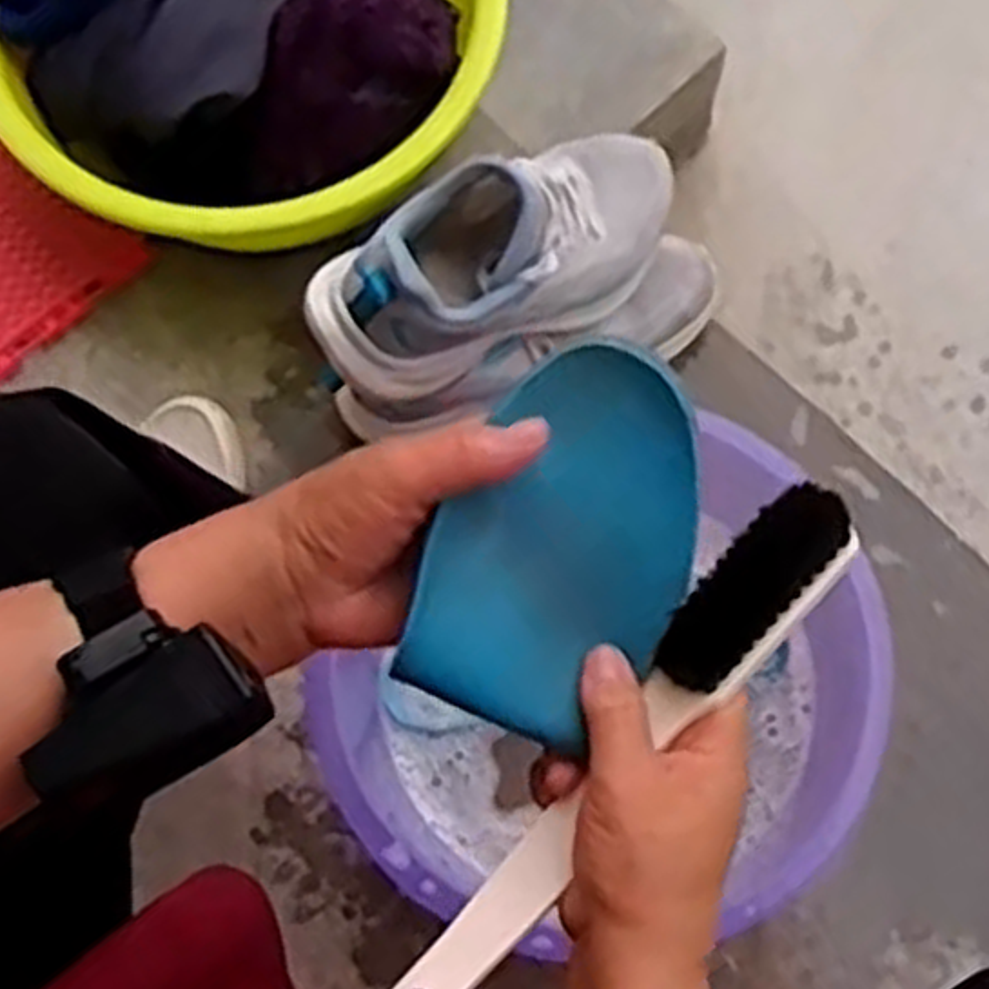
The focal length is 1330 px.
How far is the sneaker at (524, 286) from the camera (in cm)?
81.4
